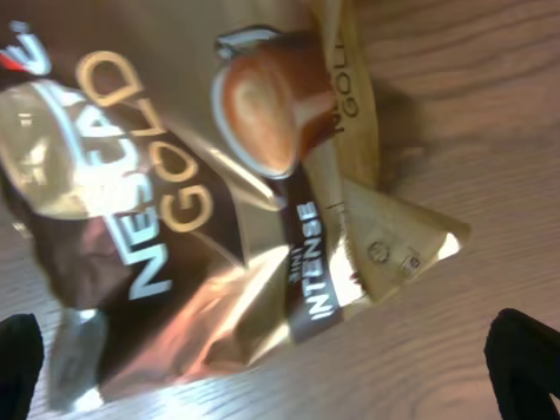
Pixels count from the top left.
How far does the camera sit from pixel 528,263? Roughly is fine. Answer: Looking through the camera, pixel 528,263 is about 11 inches away.
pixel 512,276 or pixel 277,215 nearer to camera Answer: Comparing pixel 512,276 and pixel 277,215, the smaller distance from the camera belongs to pixel 277,215.
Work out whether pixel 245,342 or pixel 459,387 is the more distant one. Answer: Of pixel 245,342 and pixel 459,387, the one with the larger depth is pixel 459,387.
